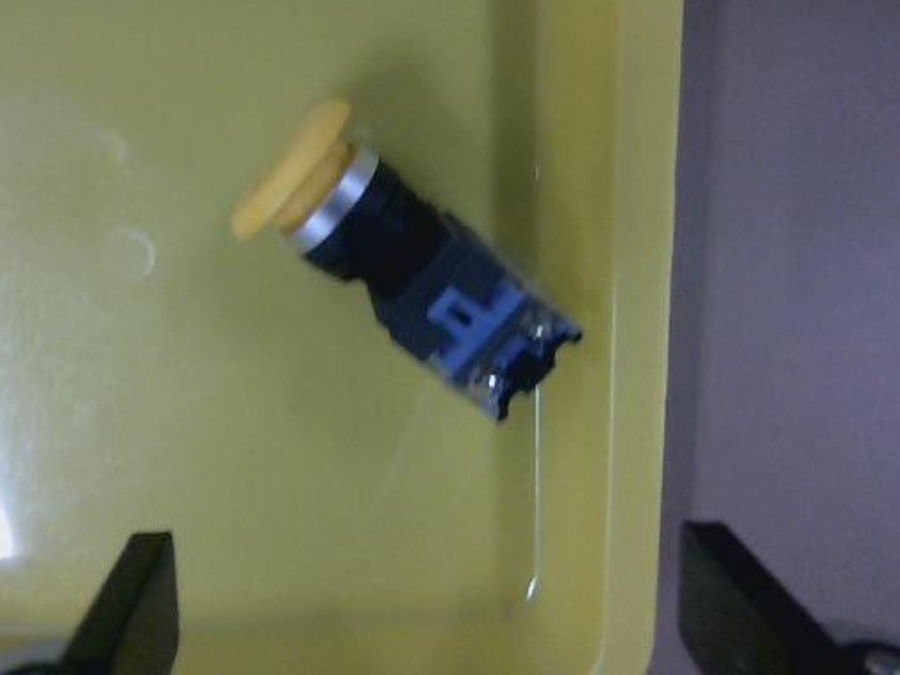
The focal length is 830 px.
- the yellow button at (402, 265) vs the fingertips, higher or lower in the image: higher
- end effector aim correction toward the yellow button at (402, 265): 3 mm to the left and 51 mm up
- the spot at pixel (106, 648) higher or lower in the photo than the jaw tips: lower
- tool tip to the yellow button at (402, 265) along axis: 24 mm
